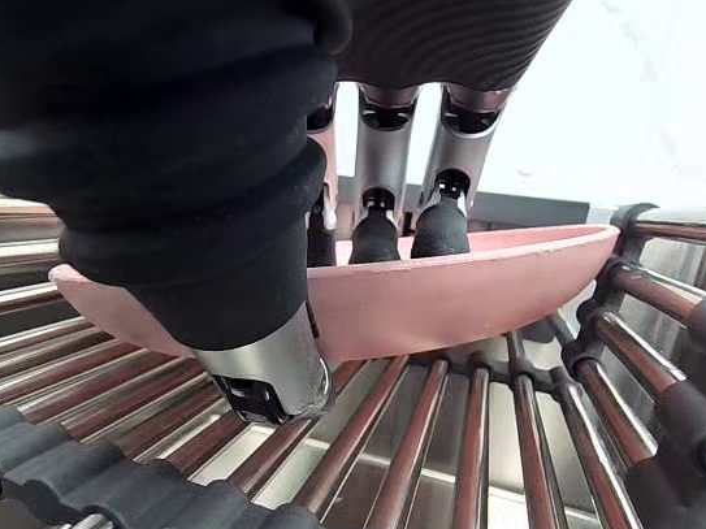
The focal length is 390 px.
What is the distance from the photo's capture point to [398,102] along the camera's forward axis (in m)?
0.12

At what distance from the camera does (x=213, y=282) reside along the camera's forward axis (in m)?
0.06

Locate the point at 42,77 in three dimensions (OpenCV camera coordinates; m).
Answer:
(-0.032, -0.019, 0.040)

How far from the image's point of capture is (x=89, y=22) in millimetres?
37

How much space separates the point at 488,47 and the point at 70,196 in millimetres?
75

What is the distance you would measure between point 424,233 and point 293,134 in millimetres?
88

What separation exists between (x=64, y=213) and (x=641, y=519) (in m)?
0.13

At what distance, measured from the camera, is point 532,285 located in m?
0.11

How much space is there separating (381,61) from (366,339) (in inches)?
2.44

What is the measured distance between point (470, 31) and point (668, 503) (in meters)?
0.11

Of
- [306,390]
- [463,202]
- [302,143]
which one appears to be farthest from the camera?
[463,202]

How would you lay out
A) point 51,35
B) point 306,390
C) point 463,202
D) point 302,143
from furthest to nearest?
point 463,202, point 306,390, point 302,143, point 51,35

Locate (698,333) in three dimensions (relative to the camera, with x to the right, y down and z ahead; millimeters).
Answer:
(80, 16, 94)

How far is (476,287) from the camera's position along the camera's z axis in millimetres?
99

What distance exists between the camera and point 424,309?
0.10 metres

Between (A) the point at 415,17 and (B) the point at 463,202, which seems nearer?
(A) the point at 415,17

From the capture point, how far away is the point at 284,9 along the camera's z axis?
0.05 metres

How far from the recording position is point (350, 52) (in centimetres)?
7.9

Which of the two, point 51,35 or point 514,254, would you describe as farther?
point 514,254

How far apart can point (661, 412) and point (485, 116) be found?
9.3cm

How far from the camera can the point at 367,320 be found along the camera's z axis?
94 millimetres

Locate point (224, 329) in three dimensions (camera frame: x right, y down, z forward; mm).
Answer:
(-22, 11, 65)

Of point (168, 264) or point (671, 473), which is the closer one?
point (168, 264)
